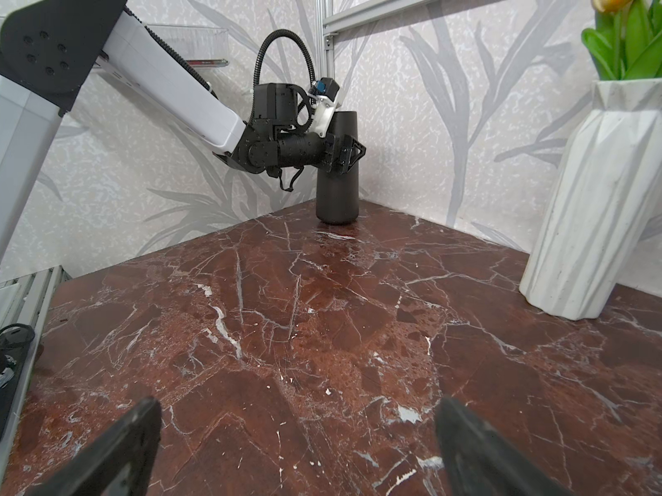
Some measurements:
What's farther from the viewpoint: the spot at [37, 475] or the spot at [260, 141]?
Probably the spot at [260, 141].
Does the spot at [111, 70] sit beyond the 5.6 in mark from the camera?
Yes
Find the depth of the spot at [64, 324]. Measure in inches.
15.1 in or so.
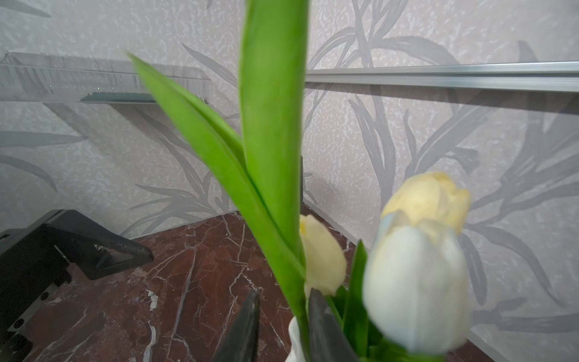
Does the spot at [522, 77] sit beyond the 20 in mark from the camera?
No
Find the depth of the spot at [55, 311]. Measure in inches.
14.8 in or so.
